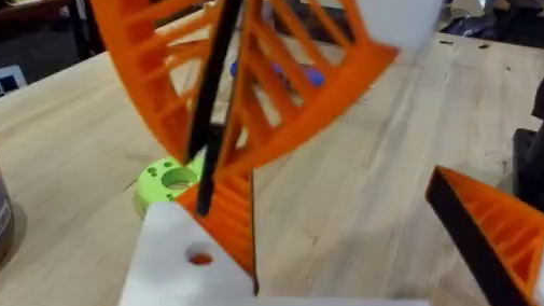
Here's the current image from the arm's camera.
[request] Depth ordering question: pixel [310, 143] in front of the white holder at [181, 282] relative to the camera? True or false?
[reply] False.
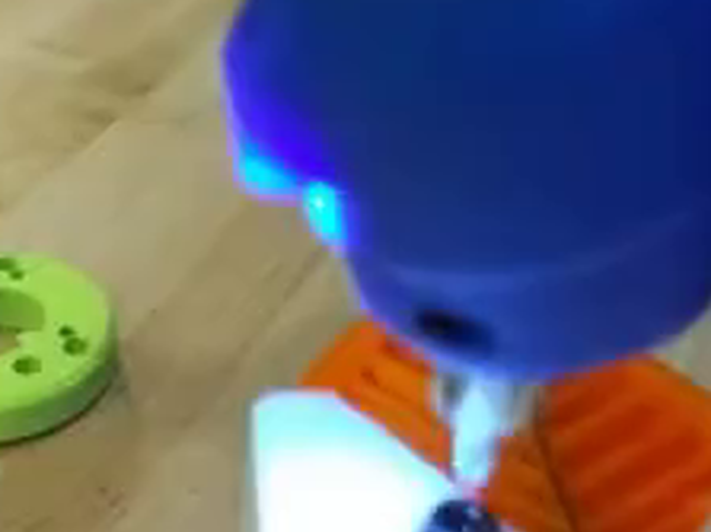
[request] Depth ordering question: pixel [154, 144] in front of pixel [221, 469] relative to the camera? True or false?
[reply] False.
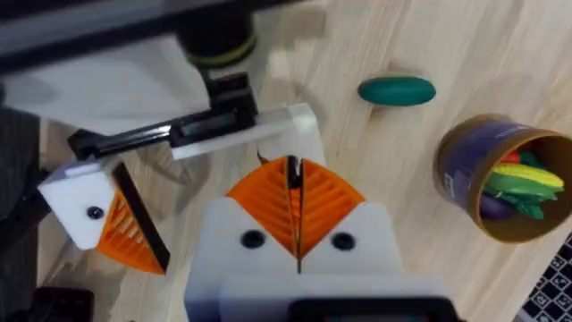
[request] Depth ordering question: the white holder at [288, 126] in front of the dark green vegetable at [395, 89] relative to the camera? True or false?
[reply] True.
